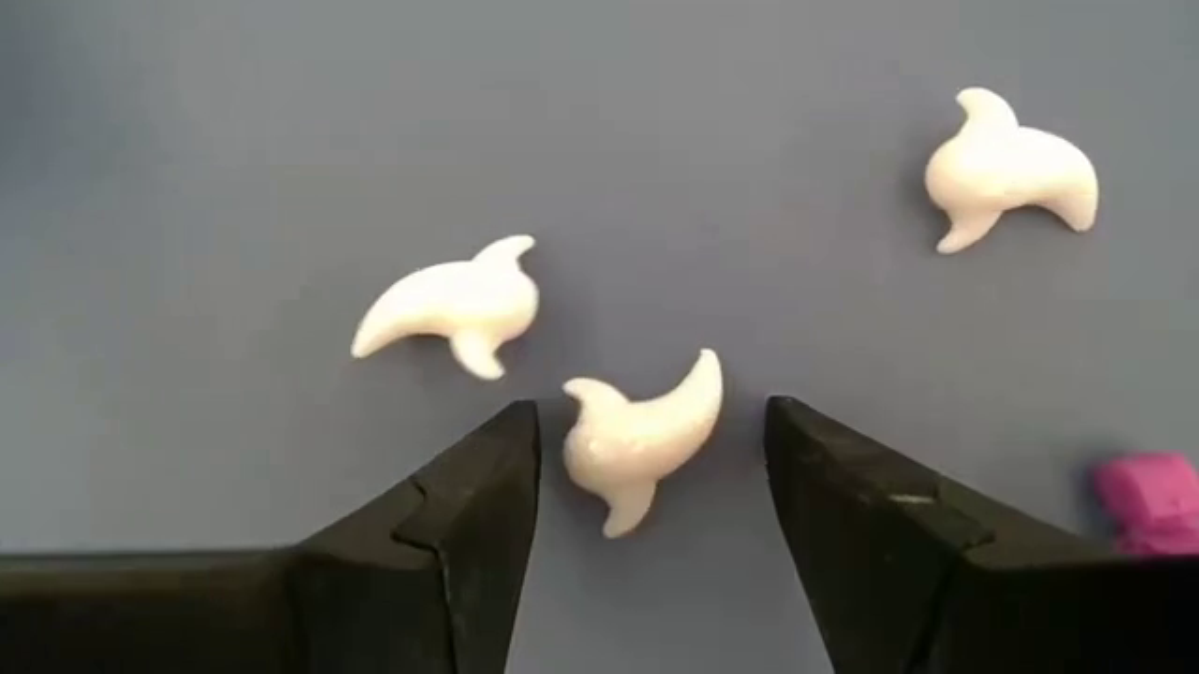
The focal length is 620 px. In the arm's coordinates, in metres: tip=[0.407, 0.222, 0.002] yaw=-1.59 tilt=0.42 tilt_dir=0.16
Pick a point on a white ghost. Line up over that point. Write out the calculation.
White ghost: at (637, 450)
Where the gripper would land: (657, 440)
Offset right in the picture ≈ -0.004 m
Offset up in the picture ≈ -0.001 m
Picture right, in the arm's axes = (cos(yaw), sin(yaw)) = (cos(-1.59), sin(-1.59)) = (-0.019, -1.000)
Picture up, in the arm's axes = (-sin(yaw), cos(yaw)) = (1.000, -0.019)
Move = offset right × picture right + offset up × picture up = -0.004 × (-0.019, -1.000) + (-0.001) × (1.000, -0.019) = (-0.001, 0.004) m
Goal = tip + move = (0.407, 0.222) + (-0.001, 0.004) = (0.406, 0.226) m
Distance to move = √((-0.001)² + 0.004²) = 0.004 m
Lined up before the move (within 0.02 m)? 0.004 < 0.02, so yes
